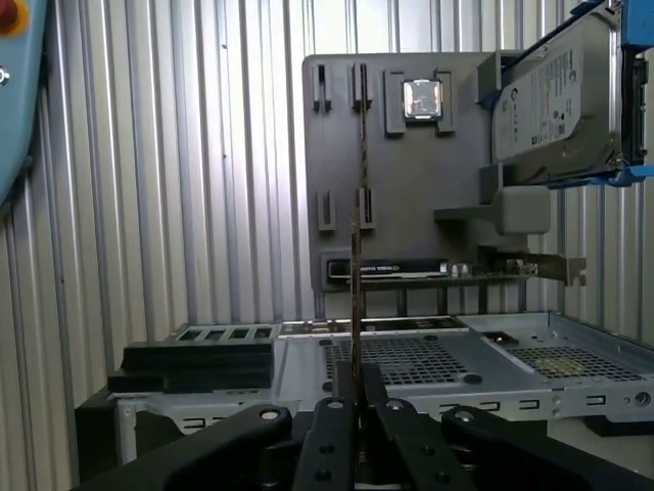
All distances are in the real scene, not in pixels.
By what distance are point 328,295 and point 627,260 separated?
297 millimetres

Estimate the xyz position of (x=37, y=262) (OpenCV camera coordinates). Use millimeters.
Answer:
(-267, 11, 367)

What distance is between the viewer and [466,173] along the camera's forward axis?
371 mm

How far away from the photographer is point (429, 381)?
23.4 cm

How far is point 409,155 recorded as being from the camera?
0.37 meters

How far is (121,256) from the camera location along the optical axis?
14.57 inches

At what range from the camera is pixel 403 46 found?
0.37 meters

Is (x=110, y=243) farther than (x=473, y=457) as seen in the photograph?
Yes

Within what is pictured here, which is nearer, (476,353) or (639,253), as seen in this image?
(476,353)

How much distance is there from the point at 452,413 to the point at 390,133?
0.957ft

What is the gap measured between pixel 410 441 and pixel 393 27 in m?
0.37

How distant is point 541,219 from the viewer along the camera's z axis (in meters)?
0.24

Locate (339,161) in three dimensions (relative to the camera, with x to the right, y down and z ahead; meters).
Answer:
(0.011, -0.081, 0.366)

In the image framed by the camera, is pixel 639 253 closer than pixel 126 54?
No

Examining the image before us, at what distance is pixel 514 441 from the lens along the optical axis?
94 mm

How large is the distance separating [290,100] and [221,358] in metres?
0.24

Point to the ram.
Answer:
(357, 287)

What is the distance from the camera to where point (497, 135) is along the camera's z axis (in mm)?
354
